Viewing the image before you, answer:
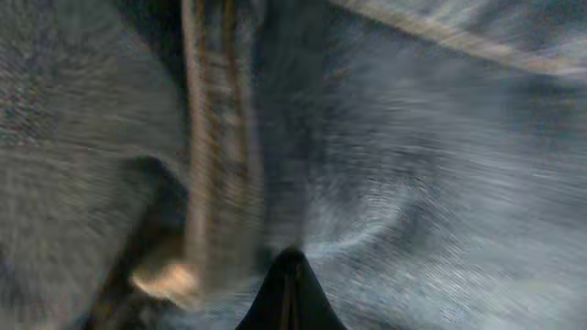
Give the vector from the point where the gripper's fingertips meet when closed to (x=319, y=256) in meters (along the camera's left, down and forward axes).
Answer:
(-0.011, 0.003, 0.024)

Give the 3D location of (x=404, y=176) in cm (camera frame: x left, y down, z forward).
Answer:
(-3.9, 0.4, 10.6)

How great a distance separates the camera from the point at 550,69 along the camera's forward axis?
0.089 m

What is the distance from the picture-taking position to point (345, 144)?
0.107 m

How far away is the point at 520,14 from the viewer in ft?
0.285

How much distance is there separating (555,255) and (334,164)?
0.084m

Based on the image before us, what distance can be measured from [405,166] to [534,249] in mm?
55

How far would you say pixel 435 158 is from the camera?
0.336 feet

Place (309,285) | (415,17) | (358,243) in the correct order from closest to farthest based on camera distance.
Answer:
(309,285), (415,17), (358,243)

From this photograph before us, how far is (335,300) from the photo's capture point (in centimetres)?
12.4

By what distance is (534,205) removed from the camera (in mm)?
101

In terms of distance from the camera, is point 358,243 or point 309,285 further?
point 358,243

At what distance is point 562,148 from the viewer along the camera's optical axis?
3.72 inches

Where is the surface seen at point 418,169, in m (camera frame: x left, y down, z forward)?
(-0.043, 0.001, 0.105)

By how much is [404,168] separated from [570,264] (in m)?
0.067

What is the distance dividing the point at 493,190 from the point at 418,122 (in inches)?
1.40

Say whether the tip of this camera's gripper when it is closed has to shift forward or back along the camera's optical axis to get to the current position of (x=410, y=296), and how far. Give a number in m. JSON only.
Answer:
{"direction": "forward", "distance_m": 0.022}

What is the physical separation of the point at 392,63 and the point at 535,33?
41 millimetres

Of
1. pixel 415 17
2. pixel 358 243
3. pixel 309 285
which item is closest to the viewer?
pixel 309 285

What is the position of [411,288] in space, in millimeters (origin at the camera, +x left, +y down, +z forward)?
(-46, 48, 117)

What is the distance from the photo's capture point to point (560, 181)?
97 millimetres

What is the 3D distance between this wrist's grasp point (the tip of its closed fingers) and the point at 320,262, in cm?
2.8

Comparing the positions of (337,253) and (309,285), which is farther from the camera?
(337,253)

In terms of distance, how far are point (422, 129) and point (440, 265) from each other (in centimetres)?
5.3

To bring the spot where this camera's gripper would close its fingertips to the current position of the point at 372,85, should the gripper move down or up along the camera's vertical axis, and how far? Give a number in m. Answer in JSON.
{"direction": "up", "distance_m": 0.060}

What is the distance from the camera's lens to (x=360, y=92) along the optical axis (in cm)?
10.1

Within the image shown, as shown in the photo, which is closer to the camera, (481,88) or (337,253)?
(481,88)
